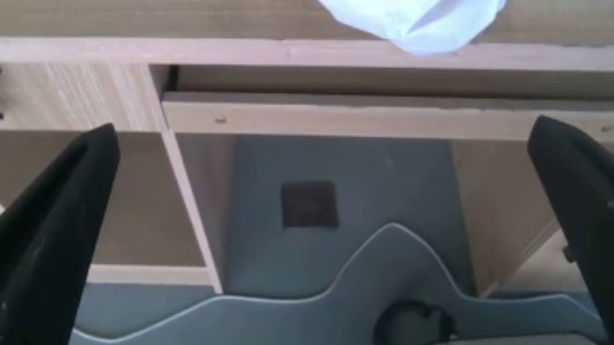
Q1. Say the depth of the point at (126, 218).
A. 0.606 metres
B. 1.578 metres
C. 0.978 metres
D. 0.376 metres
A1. C

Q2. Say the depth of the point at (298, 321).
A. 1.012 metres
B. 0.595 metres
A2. A

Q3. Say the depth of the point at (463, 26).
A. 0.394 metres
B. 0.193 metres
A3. A

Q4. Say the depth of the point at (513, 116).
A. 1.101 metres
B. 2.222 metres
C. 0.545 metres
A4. C

